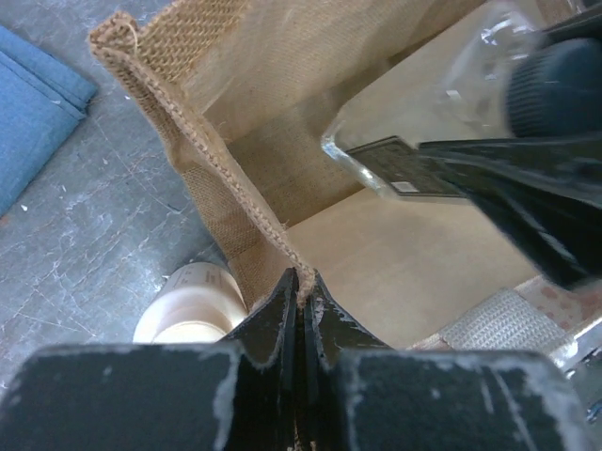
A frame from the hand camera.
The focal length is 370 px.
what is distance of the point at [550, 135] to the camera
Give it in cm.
Around 11.2 centimetres.
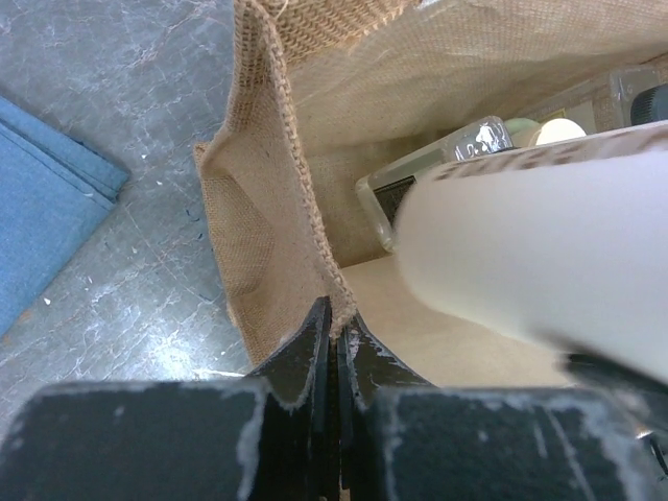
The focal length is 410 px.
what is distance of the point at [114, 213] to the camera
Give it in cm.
Around 32.1 centimetres.
